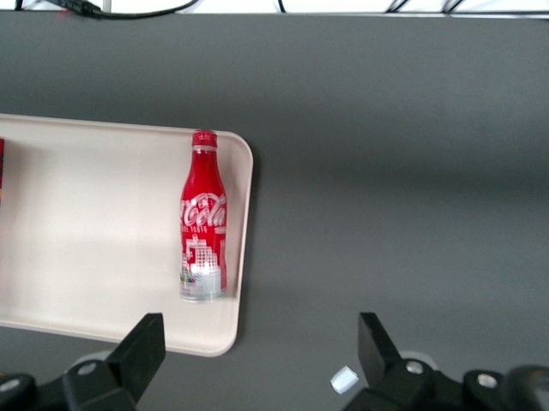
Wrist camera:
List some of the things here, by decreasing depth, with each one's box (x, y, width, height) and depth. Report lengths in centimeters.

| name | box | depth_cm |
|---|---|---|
| white plastic tray | [0, 115, 253, 241] | 41.5 |
| small white block | [330, 366, 29, 28] | 38.9 |
| red Coca-Cola bottle | [180, 130, 46, 171] | 36.0 |

